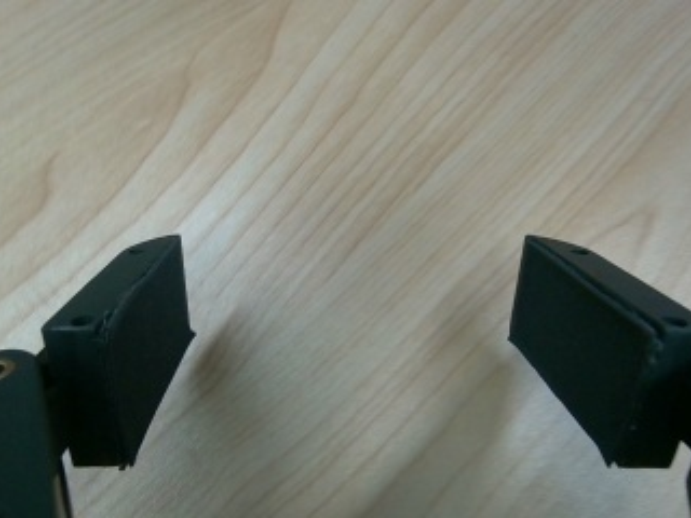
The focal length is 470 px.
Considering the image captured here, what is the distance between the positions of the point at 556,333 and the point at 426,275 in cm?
3.9

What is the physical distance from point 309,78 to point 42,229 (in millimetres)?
90

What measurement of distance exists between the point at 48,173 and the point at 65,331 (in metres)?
0.092

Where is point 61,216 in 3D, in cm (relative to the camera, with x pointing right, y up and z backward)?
(-7.9, 1.2, -12.4)

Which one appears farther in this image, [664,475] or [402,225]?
[402,225]

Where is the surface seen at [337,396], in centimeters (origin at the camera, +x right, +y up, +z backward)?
(-0.2, -3.1, -10.7)

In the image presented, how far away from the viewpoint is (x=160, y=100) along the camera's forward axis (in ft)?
0.466

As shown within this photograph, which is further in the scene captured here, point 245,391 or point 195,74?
point 195,74

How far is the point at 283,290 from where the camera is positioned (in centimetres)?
11.8

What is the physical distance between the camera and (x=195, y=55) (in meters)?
0.151

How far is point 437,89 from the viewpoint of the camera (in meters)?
0.147

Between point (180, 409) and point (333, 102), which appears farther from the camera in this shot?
point (333, 102)

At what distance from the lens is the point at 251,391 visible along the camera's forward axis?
10.7cm

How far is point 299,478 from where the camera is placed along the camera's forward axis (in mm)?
100

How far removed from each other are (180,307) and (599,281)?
76 mm

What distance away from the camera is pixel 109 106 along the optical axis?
14.0 centimetres

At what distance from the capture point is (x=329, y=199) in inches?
5.08

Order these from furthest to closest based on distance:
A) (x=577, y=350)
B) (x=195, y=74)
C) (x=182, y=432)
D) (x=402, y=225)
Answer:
(x=195, y=74) → (x=402, y=225) → (x=182, y=432) → (x=577, y=350)

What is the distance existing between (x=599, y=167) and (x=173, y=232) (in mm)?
120

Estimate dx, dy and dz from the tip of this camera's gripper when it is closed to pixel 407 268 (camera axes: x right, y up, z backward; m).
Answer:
(0.014, 0.005, -0.007)

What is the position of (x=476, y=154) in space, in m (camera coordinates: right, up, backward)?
(0.037, 0.030, -0.137)

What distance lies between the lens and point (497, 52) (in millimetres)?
155

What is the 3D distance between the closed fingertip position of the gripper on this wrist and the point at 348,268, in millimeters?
8

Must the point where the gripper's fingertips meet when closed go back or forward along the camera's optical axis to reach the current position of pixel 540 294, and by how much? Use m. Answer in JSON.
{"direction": "back", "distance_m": 0.023}

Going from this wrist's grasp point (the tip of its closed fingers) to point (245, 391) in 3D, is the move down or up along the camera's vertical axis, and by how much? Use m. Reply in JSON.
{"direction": "down", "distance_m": 0.023}

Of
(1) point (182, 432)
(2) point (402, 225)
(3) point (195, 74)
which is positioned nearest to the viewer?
(1) point (182, 432)

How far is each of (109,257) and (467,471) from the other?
101 millimetres
